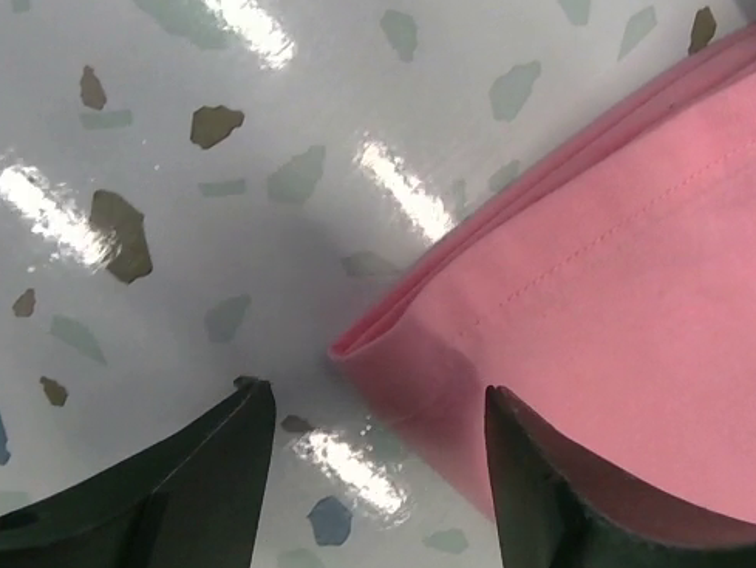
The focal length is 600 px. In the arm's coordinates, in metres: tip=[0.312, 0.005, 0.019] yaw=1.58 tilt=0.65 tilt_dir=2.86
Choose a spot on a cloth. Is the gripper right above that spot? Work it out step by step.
Cloth: at (676, 287)
Going straight down, the gripper lands at: (373, 391)
Gap right in the picture ≈ 0.086 m
Gap up in the picture ≈ 0.023 m
Picture right, in the arm's axes = (cos(yaw), sin(yaw)) = (cos(1.58), sin(1.58)) = (-0.009, 1.000)
Picture up, in the arm's axes = (-sin(yaw), cos(yaw)) = (-1.000, -0.009)
Move = gap right · picture right + gap up · picture up = 0.086 · (-0.009, 1.000) + 0.023 · (-1.000, -0.009) = (-0.024, 0.086) m
New position = tip + move = (0.312, 0.005) + (-0.024, 0.086) = (0.288, 0.091) m
Distance to move = √((-0.024)² + 0.086²) = 0.089 m
Lined up (within 0.02 m)? 0.089 ≥ 0.02, so no
